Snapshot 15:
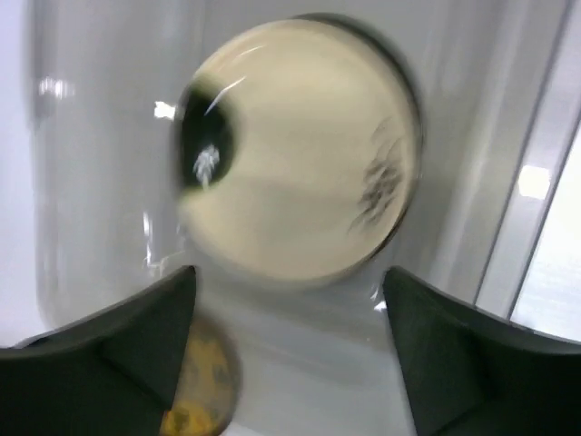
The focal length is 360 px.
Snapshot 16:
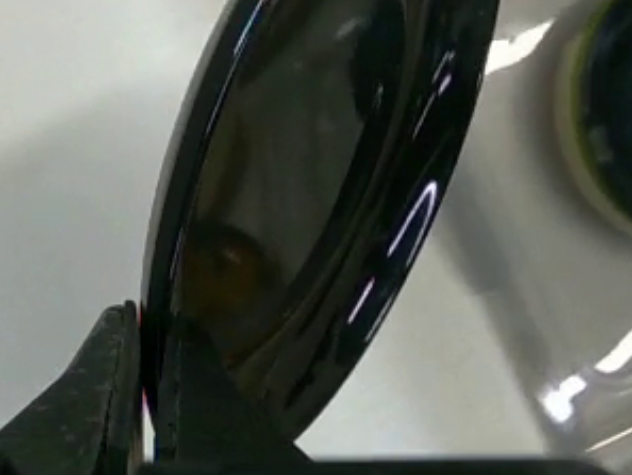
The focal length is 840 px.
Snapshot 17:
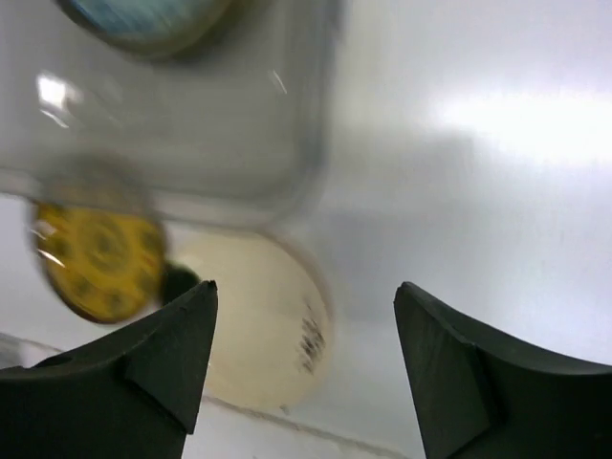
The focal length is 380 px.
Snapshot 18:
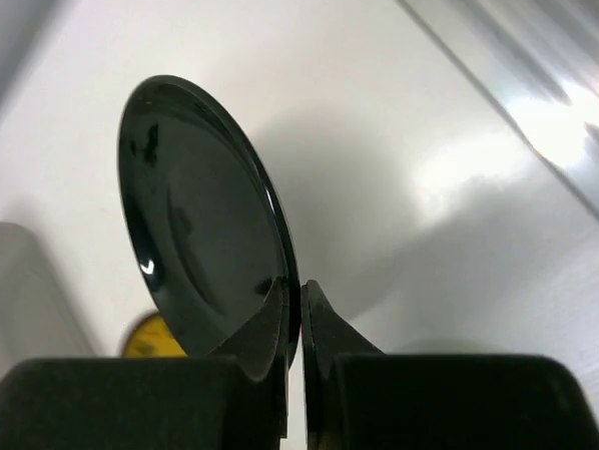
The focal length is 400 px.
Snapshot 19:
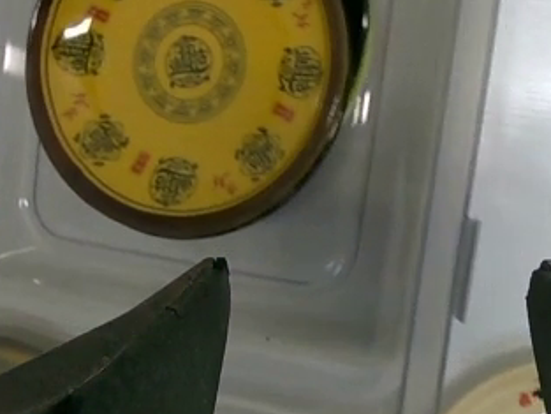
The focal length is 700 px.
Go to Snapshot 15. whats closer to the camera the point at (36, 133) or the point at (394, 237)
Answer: the point at (394, 237)
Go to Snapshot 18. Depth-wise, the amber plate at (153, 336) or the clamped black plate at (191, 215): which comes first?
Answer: the clamped black plate
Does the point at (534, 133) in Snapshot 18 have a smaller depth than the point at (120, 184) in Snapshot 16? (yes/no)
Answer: yes
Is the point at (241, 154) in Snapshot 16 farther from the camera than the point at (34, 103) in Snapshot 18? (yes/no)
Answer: no
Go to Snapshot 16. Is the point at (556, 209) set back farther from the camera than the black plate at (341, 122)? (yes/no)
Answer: yes
